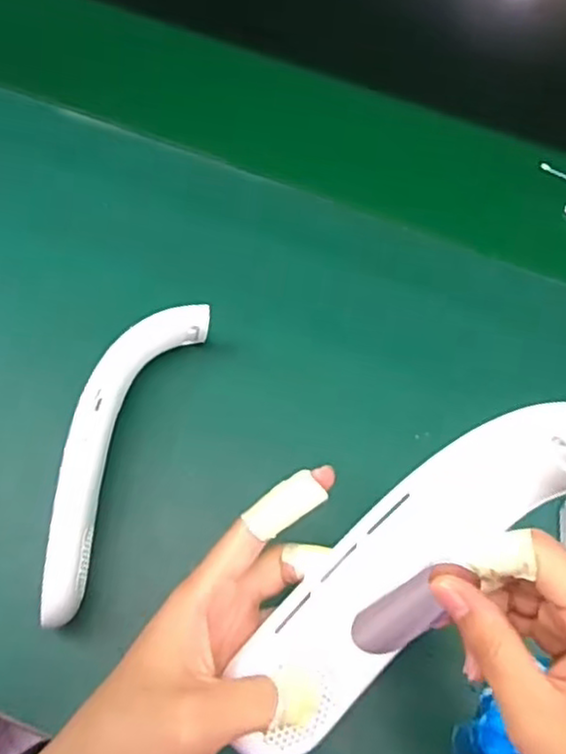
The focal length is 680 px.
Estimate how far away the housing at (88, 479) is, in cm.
41.5
